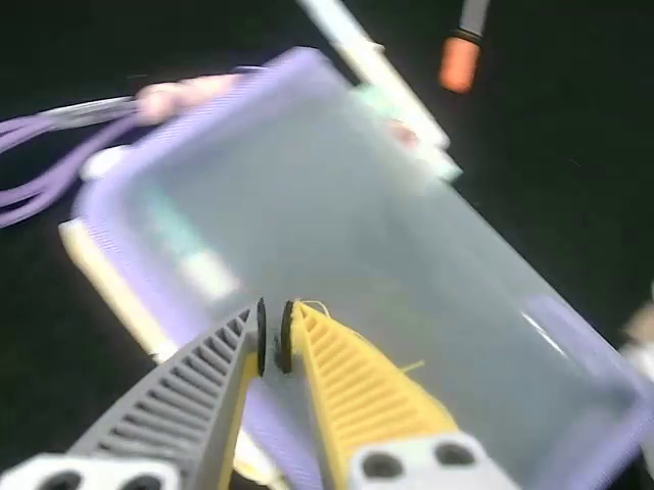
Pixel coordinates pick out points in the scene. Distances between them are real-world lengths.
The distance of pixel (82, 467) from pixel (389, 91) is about 219 mm.
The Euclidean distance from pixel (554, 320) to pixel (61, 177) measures 237 mm.
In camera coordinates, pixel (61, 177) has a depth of 224 mm.
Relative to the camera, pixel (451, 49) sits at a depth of 255 mm.
